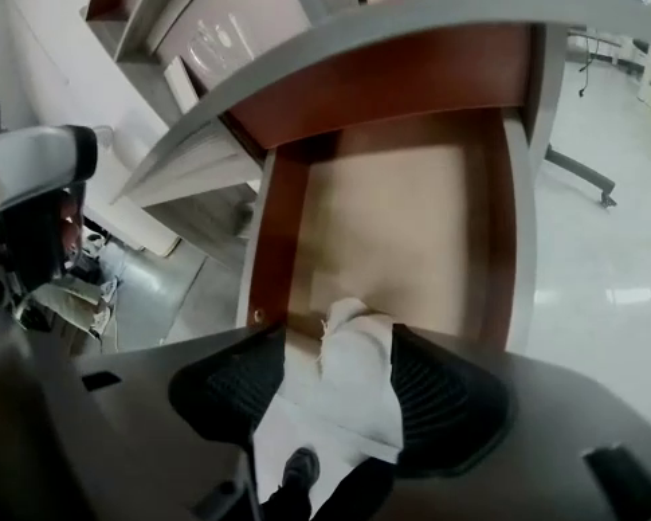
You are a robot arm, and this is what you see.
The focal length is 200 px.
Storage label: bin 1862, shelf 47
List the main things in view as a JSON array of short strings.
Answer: ["drawer", "white cloth", "black gripper fingers", "desk", "shoe", "floor"]
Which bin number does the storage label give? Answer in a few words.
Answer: Bin 1862
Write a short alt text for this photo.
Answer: Gripper holding white cloth by an open drawer
Compute the depth of the open drawer at column 400, row 211 in camera coordinates. [mm] A rough figure will do.
Answer: 156 mm.
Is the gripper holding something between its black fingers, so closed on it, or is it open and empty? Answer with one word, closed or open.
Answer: Closed
